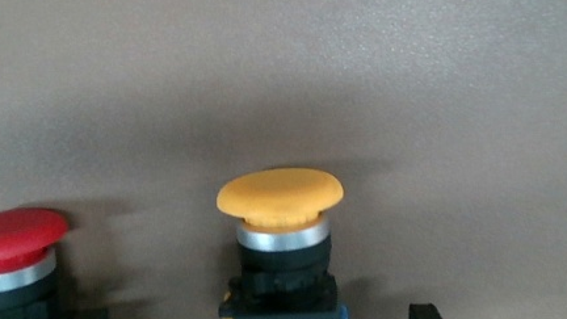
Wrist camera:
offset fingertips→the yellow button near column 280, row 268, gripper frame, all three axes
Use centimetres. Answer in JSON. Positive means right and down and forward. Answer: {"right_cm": 0.7, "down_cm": -1.7, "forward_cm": -0.4}
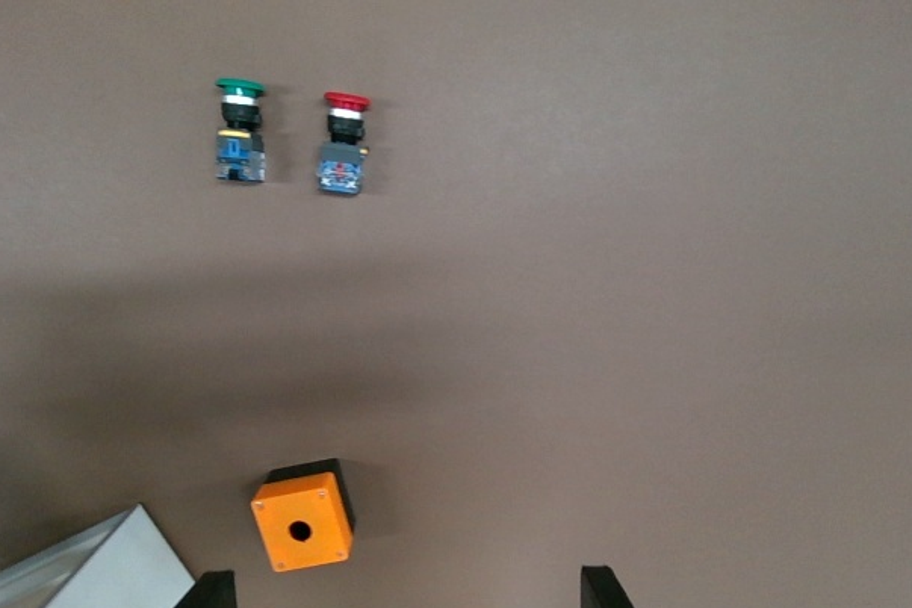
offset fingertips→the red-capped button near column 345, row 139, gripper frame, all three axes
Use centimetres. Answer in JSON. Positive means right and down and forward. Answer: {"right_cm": -7.1, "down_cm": -20.8, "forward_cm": 34.6}
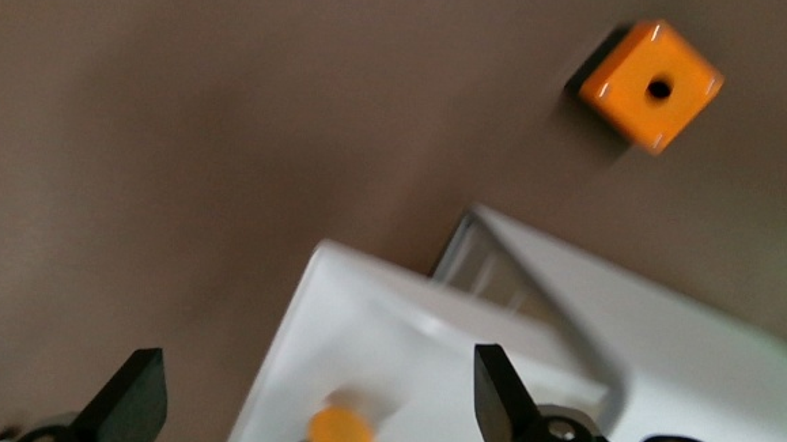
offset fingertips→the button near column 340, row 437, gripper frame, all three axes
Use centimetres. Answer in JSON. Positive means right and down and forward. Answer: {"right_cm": 0.4, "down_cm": 10.0, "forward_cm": 10.6}
